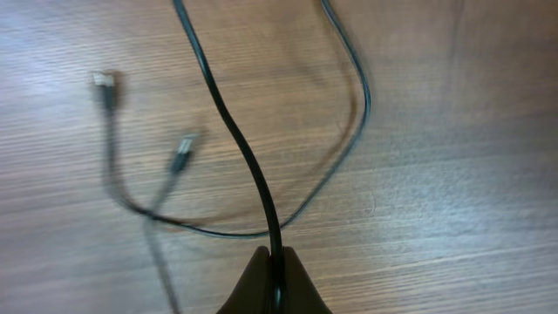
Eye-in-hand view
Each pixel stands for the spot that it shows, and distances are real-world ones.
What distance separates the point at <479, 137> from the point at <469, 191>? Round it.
4 centimetres
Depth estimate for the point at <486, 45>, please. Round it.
18 centimetres
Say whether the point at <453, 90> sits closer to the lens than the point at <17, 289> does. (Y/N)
Y
